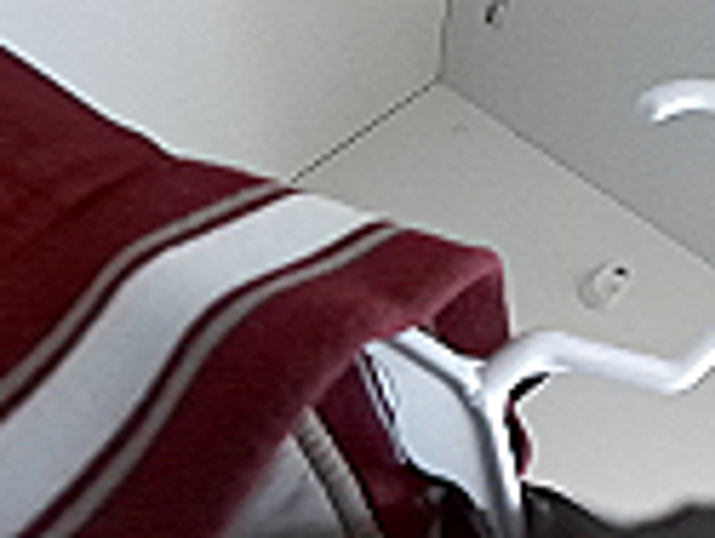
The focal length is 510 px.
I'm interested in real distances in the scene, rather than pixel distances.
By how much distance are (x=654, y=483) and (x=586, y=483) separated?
0.047 metres

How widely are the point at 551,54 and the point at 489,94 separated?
7.0 cm

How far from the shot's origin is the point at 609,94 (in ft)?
1.309

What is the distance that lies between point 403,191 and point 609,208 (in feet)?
0.586

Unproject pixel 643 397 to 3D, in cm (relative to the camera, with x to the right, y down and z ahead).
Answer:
(20.6, 9.3, 35.5)

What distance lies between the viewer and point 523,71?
17.40 inches

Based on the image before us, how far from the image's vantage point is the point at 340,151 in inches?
18.26

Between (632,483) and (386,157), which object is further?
(386,157)

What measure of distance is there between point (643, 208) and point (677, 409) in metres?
0.168

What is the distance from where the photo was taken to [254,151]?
42.6cm

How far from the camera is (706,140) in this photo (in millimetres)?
364

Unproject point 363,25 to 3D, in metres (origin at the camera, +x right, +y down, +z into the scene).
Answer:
(0.005, -0.199, 0.425)

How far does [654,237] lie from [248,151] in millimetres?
344

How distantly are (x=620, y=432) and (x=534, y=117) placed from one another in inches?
10.77

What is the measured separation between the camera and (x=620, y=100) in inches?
15.55

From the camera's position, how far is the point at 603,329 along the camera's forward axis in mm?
381

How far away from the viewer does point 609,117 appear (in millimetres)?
407

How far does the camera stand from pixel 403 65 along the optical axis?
474mm

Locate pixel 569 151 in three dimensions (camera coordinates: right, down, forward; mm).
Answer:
(187, -104, 445)
